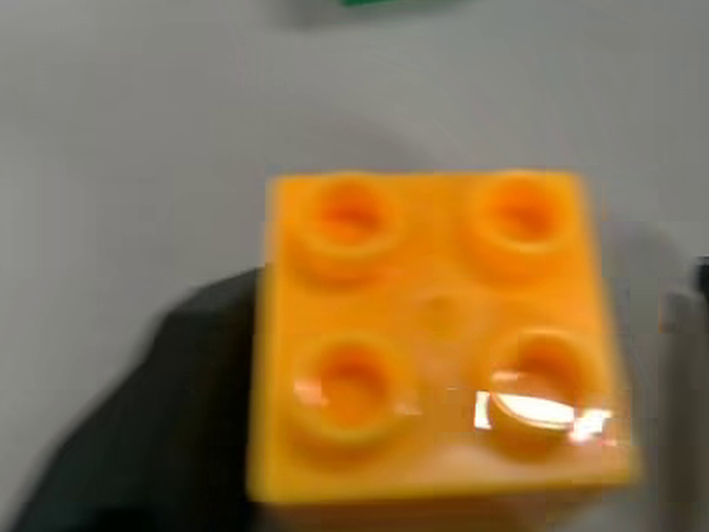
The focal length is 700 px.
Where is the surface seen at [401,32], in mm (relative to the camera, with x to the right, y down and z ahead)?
(9, -45, 131)

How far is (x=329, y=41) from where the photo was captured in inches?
5.14

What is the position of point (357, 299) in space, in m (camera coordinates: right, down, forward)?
(0.000, 0.004, 0.075)

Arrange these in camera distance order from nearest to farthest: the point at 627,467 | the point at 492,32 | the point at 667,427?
the point at 627,467 < the point at 667,427 < the point at 492,32

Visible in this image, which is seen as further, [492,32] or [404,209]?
[492,32]

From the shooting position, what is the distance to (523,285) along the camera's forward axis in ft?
0.245

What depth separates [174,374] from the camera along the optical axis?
7.5 cm

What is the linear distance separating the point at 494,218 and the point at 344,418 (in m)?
0.028

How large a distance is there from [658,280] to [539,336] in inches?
1.72

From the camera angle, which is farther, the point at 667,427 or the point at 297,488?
the point at 667,427

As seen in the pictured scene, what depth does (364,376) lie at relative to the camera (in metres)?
0.071

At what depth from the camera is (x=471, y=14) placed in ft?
0.435

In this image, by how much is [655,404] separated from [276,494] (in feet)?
0.186

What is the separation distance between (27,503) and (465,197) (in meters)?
0.053

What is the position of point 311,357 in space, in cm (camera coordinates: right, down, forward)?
(-0.4, 0.9, 7.0)

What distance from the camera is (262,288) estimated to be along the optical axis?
0.093m

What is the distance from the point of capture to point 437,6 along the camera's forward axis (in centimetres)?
13.4

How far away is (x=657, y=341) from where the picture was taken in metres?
0.098

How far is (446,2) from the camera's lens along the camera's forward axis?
0.440 feet

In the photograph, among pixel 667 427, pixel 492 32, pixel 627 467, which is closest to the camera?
pixel 627 467

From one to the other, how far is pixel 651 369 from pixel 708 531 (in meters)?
0.023
